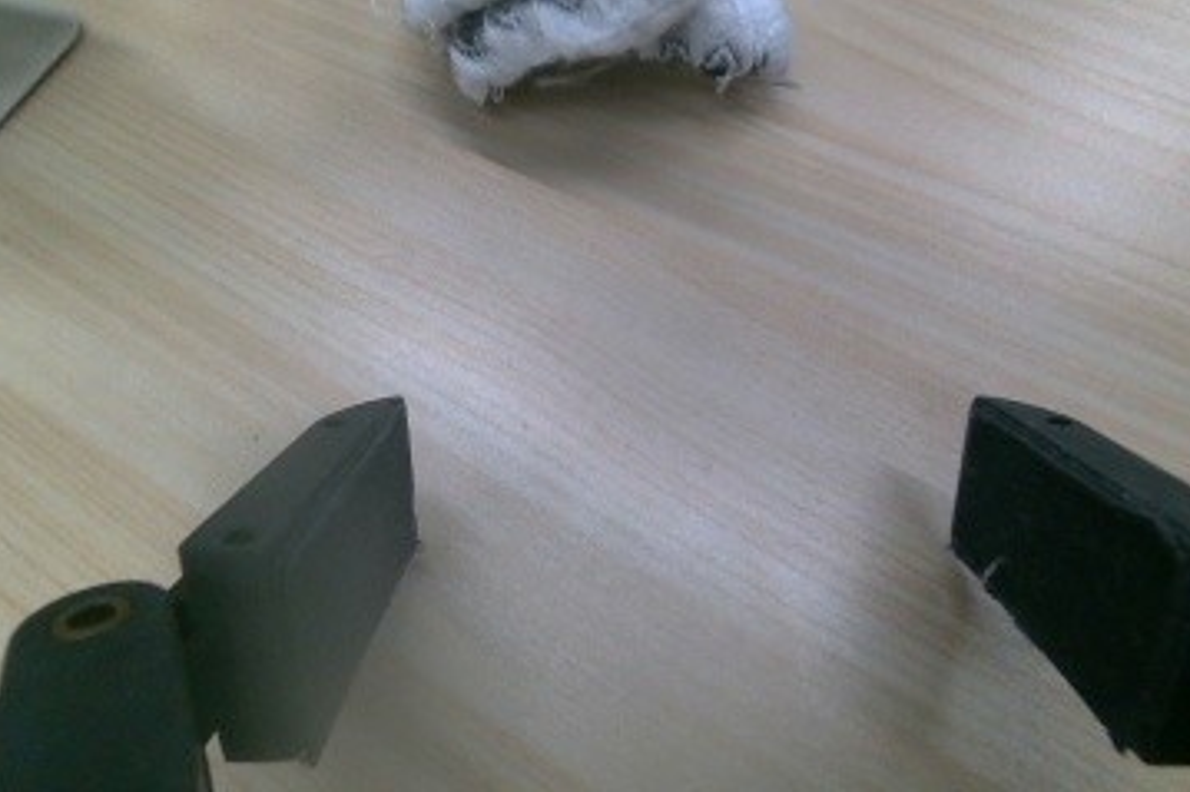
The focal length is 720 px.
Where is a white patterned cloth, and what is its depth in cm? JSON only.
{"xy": [515, 38], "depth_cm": 13.2}
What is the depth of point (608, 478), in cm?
11.2
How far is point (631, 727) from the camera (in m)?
0.10
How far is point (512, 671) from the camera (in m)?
0.10
